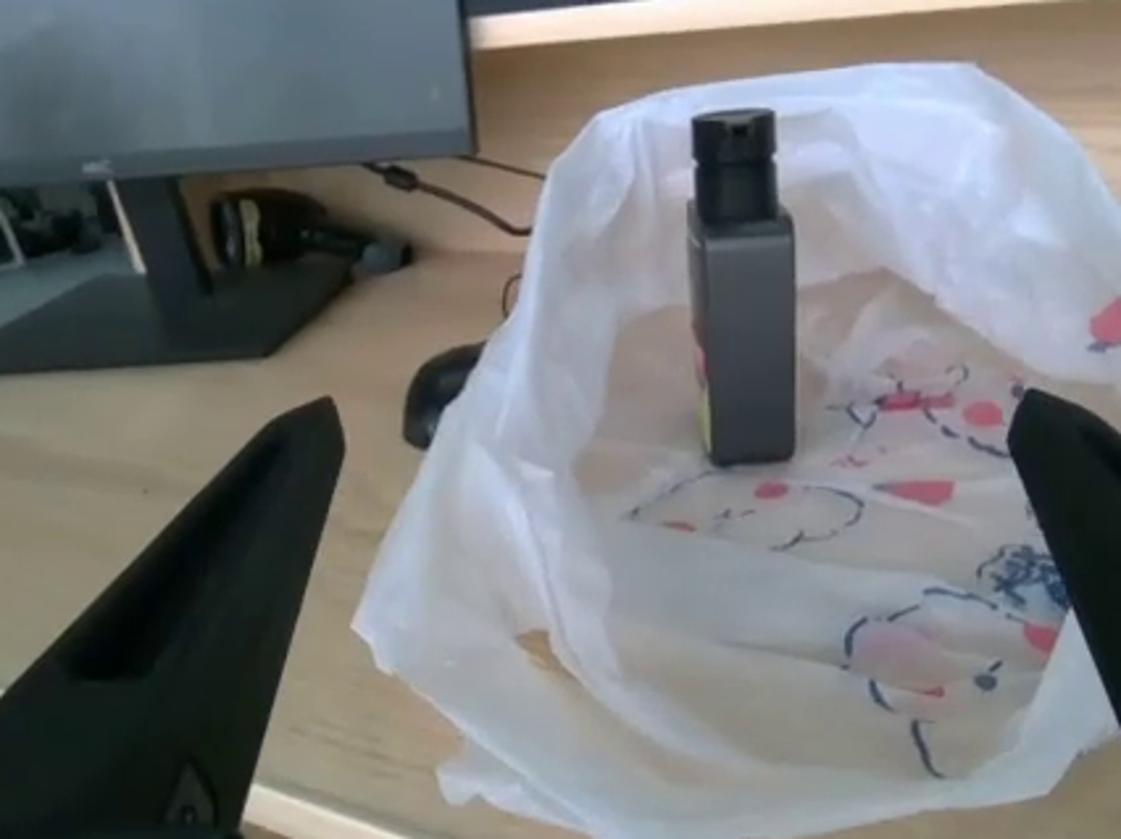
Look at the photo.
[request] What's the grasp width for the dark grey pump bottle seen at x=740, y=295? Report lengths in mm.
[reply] approx. 39 millimetres
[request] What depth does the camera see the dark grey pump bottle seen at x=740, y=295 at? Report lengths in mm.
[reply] approx. 336 millimetres
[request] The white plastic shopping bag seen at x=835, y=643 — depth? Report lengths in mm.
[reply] approx. 259 millimetres
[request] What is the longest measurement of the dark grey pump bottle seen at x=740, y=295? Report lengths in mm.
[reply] approx. 140 millimetres
